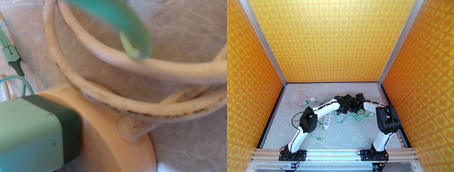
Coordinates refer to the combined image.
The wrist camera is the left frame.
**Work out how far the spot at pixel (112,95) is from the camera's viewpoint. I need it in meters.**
About 0.079m.

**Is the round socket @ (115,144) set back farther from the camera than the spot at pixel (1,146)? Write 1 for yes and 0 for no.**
1

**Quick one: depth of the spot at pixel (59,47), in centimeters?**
About 10.1cm.

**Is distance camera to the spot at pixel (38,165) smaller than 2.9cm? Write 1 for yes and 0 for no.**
0

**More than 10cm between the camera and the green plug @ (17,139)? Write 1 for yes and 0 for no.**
0

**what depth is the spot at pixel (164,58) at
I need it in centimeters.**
About 8.2cm.

